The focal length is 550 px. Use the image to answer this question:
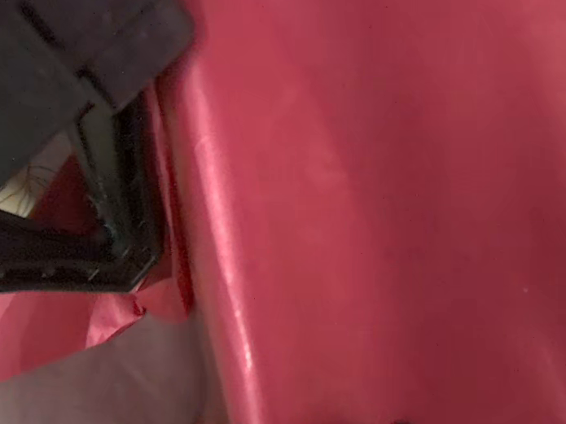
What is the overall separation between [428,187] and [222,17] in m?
0.048

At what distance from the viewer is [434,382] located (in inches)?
3.91

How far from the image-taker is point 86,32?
0.069m

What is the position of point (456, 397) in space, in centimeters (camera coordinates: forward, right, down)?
(10.1, 3.1, 3.1)

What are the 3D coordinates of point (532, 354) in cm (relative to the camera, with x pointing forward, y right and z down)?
(10.9, 4.9, 2.6)

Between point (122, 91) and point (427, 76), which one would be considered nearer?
point (122, 91)

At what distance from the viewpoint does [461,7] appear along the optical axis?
0.108m

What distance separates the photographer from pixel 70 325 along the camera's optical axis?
0.146m

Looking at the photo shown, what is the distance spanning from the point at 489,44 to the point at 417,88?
0.022 metres

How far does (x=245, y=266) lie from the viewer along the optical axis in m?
0.087

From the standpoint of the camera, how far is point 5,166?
2.79 inches

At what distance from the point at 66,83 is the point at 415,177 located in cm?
6.2

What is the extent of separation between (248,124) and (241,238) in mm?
17

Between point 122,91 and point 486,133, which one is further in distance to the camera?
point 486,133

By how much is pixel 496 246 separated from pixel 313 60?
0.050 m

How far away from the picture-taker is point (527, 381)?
108 millimetres

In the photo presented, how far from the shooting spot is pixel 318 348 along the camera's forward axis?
0.091 m

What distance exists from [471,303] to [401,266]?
1.7 centimetres

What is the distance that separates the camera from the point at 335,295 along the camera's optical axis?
0.093 metres

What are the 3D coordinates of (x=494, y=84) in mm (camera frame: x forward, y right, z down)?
(111, 44, -25)
